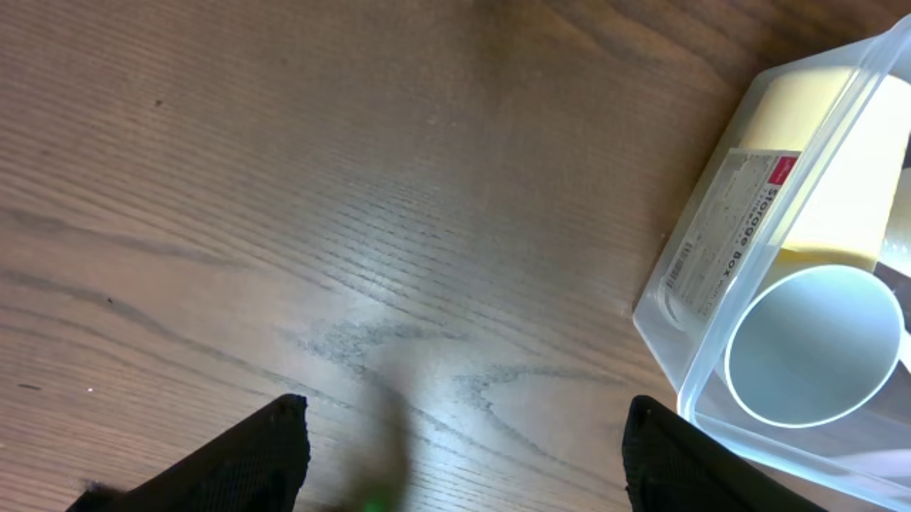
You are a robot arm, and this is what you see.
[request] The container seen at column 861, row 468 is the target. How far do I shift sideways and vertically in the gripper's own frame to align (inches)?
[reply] 7.7 inches to the right, then 4.7 inches down
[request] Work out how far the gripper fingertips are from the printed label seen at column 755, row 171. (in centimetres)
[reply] 19.2 centimetres
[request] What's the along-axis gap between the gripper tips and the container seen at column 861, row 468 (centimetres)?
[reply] 8.4 centimetres
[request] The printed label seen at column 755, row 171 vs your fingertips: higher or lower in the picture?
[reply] higher
